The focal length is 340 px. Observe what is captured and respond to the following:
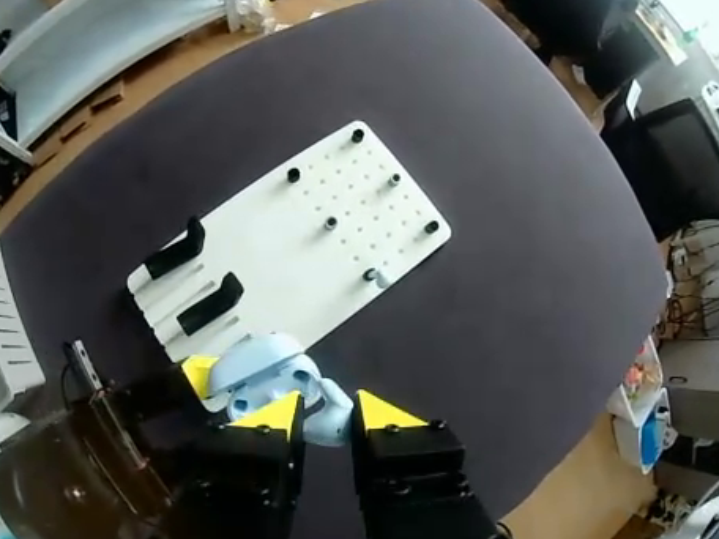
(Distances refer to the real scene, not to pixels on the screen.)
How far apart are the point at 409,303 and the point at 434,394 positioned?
0.097 meters

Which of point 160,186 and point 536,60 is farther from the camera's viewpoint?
point 536,60

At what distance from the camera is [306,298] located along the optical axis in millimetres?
300

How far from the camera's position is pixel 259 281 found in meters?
0.295

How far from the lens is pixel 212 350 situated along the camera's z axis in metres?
0.278

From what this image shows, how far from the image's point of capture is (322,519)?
0.274 metres

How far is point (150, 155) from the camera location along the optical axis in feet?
0.985

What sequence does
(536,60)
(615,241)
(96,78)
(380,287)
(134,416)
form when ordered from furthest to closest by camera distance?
(96,78), (536,60), (615,241), (380,287), (134,416)

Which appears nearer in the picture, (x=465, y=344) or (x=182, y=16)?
(x=465, y=344)

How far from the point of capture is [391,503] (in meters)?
0.063

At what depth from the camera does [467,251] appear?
342 mm

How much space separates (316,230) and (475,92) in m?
0.291

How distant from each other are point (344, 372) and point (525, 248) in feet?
0.815

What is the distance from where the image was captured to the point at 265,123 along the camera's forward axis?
0.326m

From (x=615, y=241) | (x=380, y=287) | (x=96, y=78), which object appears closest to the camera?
(x=380, y=287)

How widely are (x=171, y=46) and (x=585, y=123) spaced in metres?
1.584

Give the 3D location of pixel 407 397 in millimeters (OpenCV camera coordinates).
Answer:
(48, 126, 309)

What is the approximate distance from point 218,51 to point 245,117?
3.979ft

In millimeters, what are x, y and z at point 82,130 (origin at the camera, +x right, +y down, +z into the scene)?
(-1168, -614, 964)

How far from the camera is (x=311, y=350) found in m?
0.300

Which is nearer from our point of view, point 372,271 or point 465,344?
point 372,271

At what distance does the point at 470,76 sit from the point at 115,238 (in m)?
0.484

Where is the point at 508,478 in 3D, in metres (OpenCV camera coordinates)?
(0.184, 0.249, 0.315)
